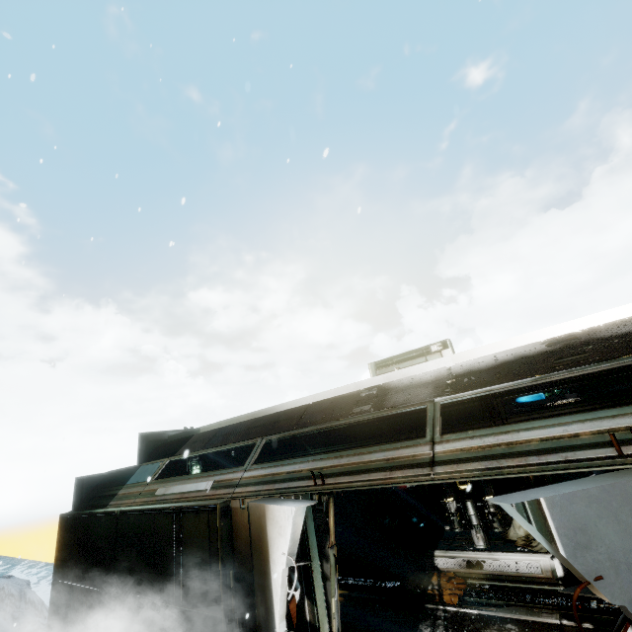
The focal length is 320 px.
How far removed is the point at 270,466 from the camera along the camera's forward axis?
5547mm

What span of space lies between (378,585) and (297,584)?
6.55 metres

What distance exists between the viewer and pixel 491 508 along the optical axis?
8.61 meters

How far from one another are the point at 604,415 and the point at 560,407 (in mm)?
6436

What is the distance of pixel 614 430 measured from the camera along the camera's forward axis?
2984 mm

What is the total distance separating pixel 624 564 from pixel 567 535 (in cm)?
38

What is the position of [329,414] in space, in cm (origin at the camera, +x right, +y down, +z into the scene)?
(30, 218, 701)

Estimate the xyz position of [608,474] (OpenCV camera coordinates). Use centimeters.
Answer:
(236, 128, 254)

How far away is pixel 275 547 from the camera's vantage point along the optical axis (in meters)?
3.88

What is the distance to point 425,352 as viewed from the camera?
946 cm

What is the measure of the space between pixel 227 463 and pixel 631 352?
44.7 feet

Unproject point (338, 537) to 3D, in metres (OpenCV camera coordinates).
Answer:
(0.82, 8.22, 11.71)

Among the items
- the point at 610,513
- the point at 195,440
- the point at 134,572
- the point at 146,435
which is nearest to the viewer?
the point at 610,513

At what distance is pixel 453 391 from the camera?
5.46 meters

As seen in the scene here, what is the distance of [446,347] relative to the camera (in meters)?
9.10

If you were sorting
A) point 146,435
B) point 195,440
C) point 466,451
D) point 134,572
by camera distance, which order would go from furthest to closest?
point 146,435 → point 195,440 → point 134,572 → point 466,451

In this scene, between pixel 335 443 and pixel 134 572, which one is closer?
pixel 134 572

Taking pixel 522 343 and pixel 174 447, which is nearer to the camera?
pixel 522 343

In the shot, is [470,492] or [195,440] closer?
[470,492]

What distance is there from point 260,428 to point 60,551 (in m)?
6.31

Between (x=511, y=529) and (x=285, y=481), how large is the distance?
7988mm

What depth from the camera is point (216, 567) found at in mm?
4961

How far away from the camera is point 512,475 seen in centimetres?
312
